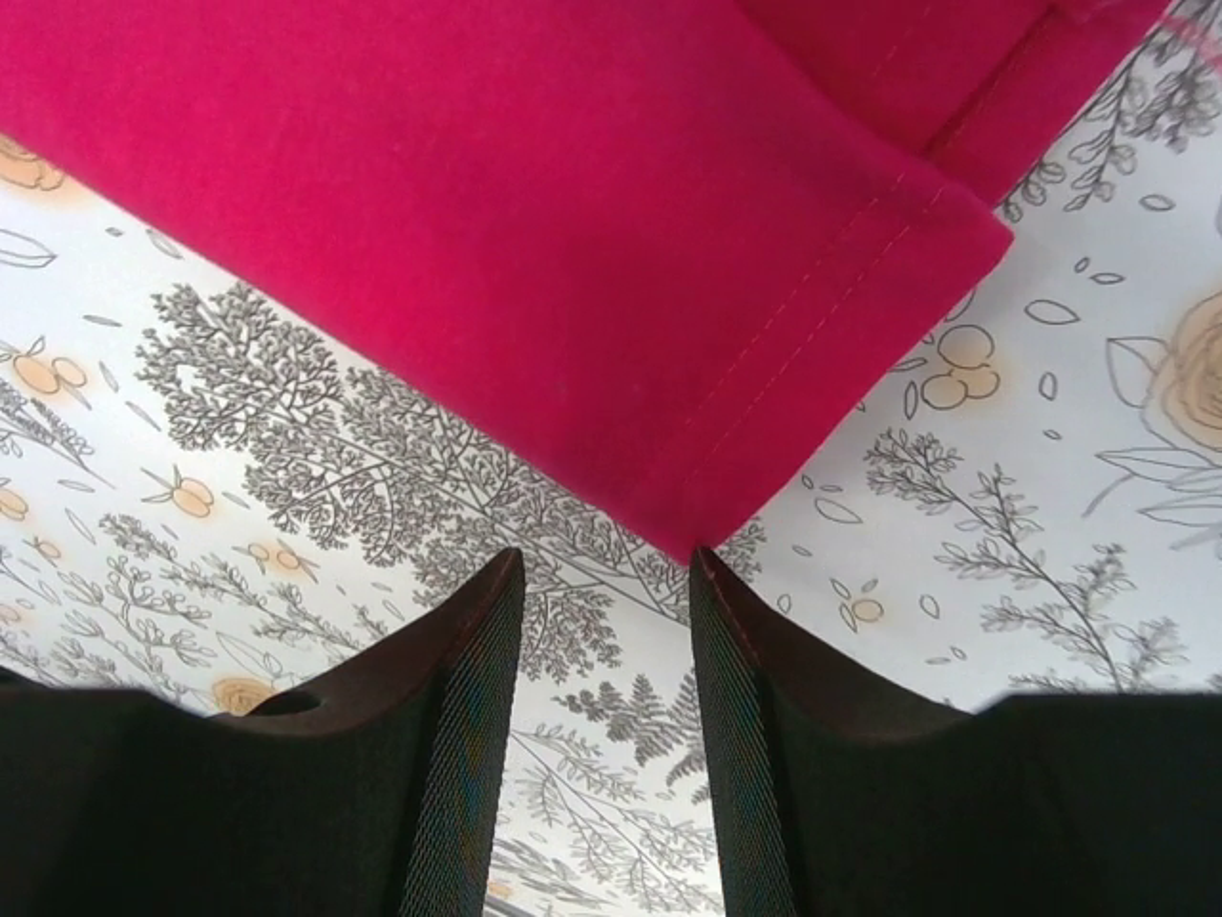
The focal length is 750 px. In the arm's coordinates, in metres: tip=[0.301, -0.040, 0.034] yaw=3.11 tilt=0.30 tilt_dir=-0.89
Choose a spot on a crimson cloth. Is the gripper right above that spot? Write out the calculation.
Crimson cloth: pixel (646, 234)
Where the gripper would land: (614, 531)
Offset right in the picture: about 0.003 m
Offset up in the picture: about 0.060 m
Picture right, in the arm's axes = (cos(yaw), sin(yaw)) = (cos(3.11), sin(3.11)) = (-1.000, 0.032)
Picture up, in the arm's axes = (-sin(yaw), cos(yaw)) = (-0.032, -1.000)
Move = offset right * picture right + offset up * picture up = 0.003 * (-1.000, 0.032) + 0.060 * (-0.032, -1.000) = (-0.005, -0.060) m
Goal = tip + move = (0.301, -0.040) + (-0.005, -0.060) = (0.296, -0.100) m
Distance to move = sqrt((-0.005)^2 + (-0.060)^2) = 0.060 m
Lined up (within 0.02 m)? 0.060 >= 0.02, so no
